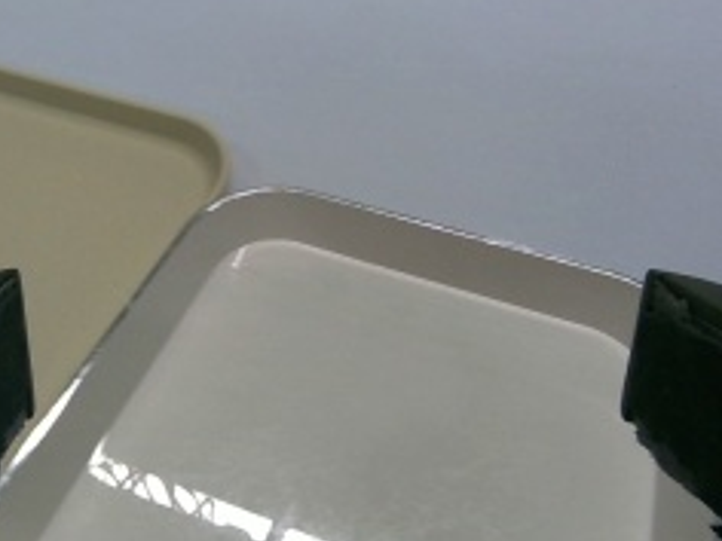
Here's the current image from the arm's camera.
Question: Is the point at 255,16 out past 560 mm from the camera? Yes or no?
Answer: no

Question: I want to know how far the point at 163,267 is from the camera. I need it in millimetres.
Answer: around 198 mm

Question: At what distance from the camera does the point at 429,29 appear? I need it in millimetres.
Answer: around 323 mm

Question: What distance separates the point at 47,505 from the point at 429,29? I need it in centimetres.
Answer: around 26 cm

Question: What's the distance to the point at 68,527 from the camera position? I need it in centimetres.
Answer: around 16 cm

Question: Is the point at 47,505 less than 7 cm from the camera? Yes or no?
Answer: no

